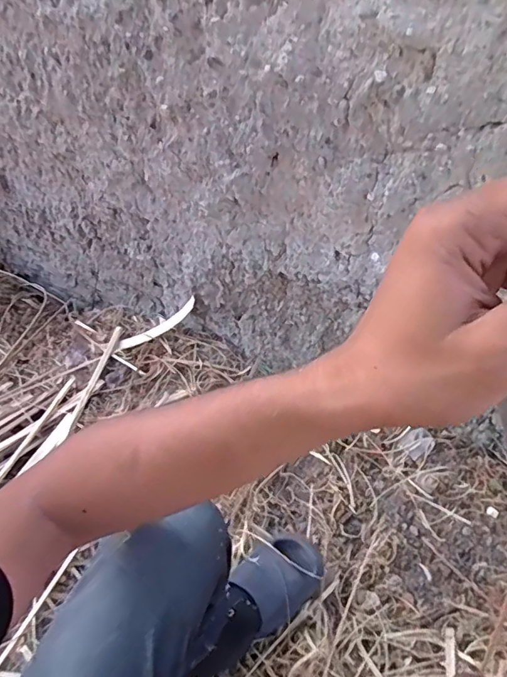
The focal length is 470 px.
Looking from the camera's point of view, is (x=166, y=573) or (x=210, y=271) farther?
(x=210, y=271)

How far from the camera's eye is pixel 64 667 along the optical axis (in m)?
0.380

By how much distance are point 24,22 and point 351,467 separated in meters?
1.190

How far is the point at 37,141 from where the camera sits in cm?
123.3

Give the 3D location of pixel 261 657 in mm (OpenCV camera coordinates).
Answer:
(15, 555, 824)

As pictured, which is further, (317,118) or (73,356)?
(73,356)

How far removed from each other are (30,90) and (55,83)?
0.370 ft

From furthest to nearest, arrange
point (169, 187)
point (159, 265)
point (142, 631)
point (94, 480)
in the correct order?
1. point (159, 265)
2. point (169, 187)
3. point (142, 631)
4. point (94, 480)

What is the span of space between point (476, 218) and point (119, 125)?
103.3 centimetres

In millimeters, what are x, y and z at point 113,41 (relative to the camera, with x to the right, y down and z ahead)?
(-270, -574, 912)

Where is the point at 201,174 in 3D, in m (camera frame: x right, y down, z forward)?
(-0.107, -0.341, 0.980)

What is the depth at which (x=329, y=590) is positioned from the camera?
860 millimetres

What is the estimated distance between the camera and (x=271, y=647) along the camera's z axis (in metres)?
0.834

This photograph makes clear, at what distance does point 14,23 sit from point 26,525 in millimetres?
1150

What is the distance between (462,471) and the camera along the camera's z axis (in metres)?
1.019

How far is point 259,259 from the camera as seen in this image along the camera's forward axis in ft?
3.436

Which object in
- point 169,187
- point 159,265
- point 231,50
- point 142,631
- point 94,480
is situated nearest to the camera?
point 94,480

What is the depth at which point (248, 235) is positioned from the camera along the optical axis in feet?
3.384

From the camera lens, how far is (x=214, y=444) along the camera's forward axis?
253 mm

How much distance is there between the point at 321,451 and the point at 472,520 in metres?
0.336

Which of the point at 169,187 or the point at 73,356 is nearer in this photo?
the point at 169,187

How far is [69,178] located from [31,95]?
0.208 m

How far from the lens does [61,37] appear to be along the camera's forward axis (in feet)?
3.225
